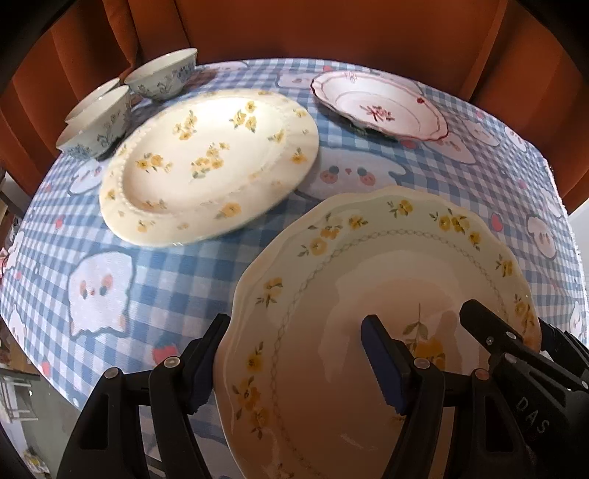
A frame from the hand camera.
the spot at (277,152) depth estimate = 0.165 m.
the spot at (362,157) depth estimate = 0.205 m.
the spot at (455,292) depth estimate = 0.130 m.
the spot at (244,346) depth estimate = 0.092 m.
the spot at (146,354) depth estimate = 0.126 m.
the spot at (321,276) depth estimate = 0.125 m.
